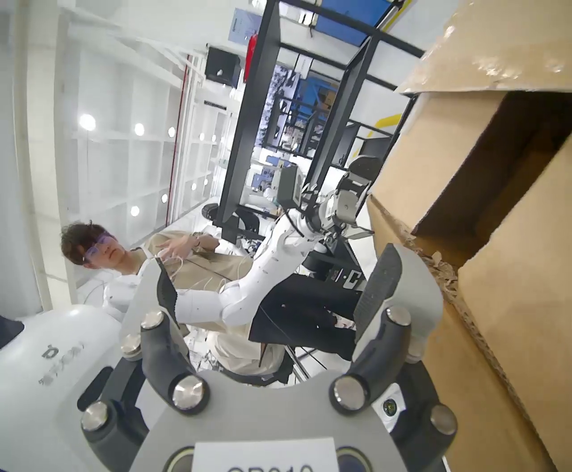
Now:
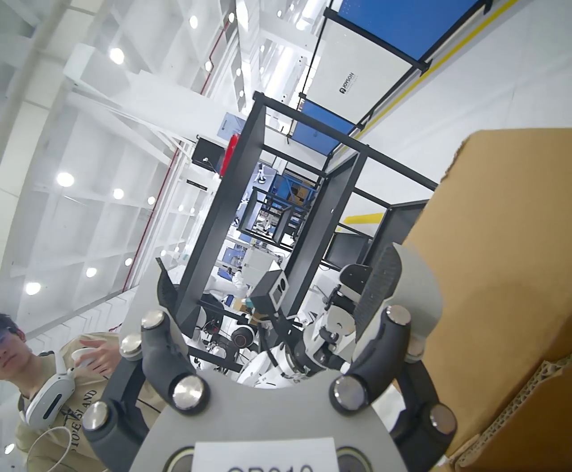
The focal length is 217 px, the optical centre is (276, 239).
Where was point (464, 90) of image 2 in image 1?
out of view
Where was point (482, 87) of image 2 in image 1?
out of view
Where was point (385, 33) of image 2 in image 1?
out of view
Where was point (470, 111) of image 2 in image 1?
out of view
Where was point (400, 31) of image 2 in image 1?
out of view
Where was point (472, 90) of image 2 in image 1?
out of view
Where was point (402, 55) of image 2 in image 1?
out of view
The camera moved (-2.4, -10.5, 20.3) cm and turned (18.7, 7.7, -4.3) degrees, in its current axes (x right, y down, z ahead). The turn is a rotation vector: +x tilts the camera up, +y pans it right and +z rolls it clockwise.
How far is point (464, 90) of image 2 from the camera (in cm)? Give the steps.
Match in image 1: out of view, so can't triangulate
Estimated depth ≈ 130.1 cm
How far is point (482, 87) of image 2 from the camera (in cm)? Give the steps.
Match in image 1: out of view, so can't triangulate
Estimated depth ≈ 115.6 cm
